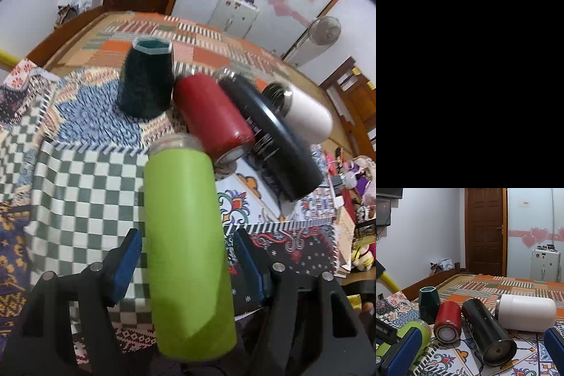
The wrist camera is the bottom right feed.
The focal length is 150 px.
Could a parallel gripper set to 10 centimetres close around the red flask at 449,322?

yes

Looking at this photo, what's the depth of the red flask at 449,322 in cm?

About 27.6 centimetres.

